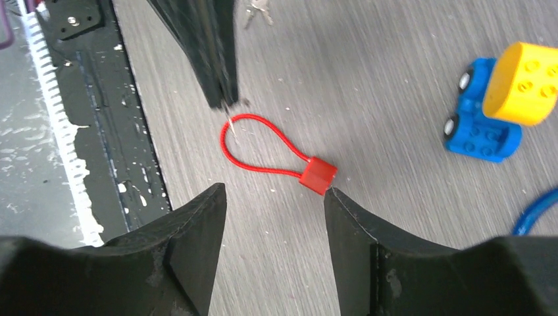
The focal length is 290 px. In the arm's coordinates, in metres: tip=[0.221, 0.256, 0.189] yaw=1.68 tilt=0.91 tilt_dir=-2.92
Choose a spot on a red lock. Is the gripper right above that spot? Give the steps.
Red lock: at (318, 174)
Where the gripper would land: (299, 177)
Gap right in the image ≈ 0.020 m
Gap up in the image ≈ 0.003 m
Image right, in the arm's axes = (cos(yaw), sin(yaw)) = (cos(1.68), sin(1.68)) = (-0.109, 0.994)
Image up, in the arm's axes = (-sin(yaw), cos(yaw)) = (-0.994, -0.109)
Move = gap right × image right + gap up × image up = 0.020 × (-0.109, 0.994) + 0.003 × (-0.994, -0.109) = (-0.005, 0.020) m
Target = tip + move = (0.221, 0.256) + (-0.005, 0.020) = (0.216, 0.276) m
Length of the move = √((-0.005)² + 0.020²) = 0.021 m
Lined up (within 0.02 m)? 0.021 ≥ 0.02, so no
